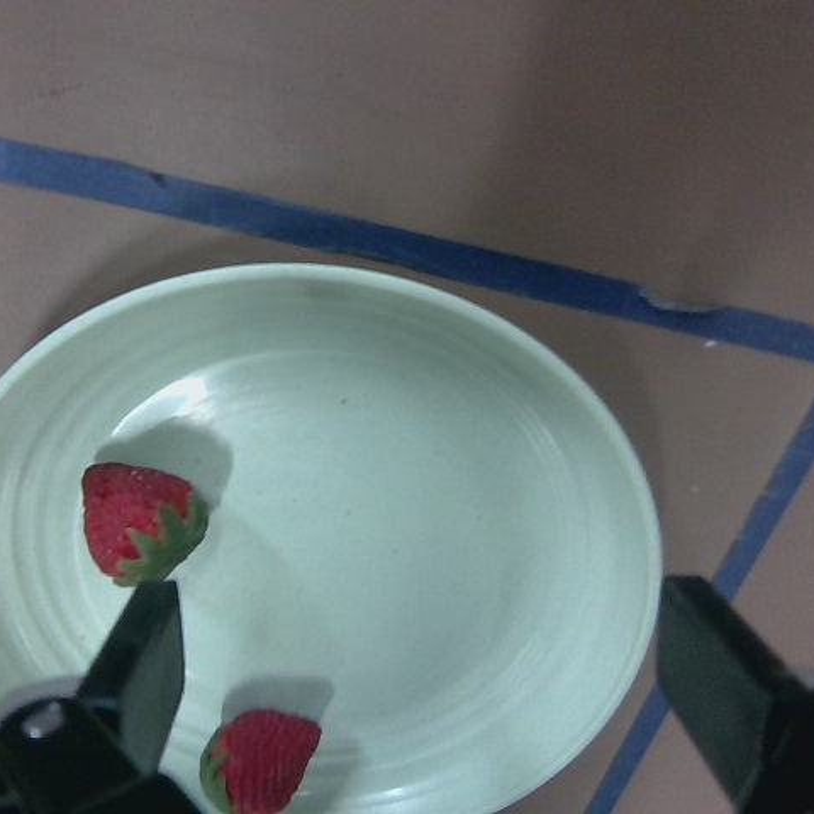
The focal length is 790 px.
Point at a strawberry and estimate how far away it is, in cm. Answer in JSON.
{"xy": [146, 516], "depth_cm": 19.9}
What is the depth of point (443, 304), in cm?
17.6
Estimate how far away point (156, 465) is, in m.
0.219
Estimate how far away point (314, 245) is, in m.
0.197
